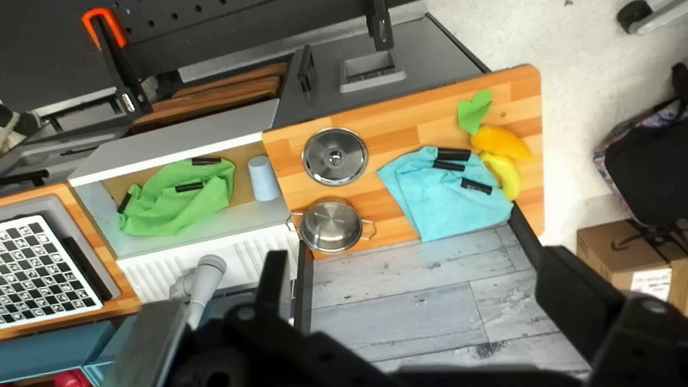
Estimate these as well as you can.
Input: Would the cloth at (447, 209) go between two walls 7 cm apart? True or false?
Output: false
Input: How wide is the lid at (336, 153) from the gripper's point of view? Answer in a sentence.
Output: Side to side, the width of the lid at (336, 153) is about 9.8 cm.
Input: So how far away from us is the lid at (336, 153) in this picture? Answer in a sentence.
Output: The lid at (336, 153) sits 69.4 cm from the camera.
